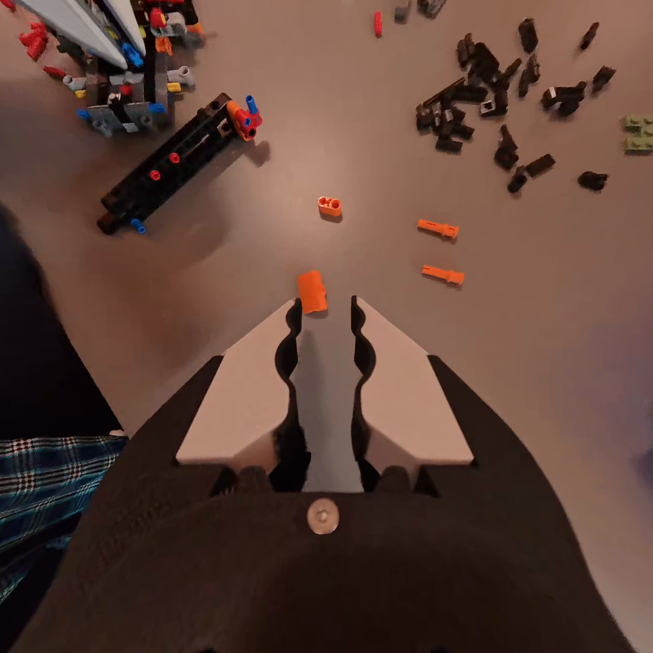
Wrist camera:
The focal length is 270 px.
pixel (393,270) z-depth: 175 millimeters
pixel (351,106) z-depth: 191 millimeters
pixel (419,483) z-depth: 64 millimeters
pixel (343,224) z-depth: 181 millimeters
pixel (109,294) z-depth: 184 millimeters
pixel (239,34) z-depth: 203 millimeters
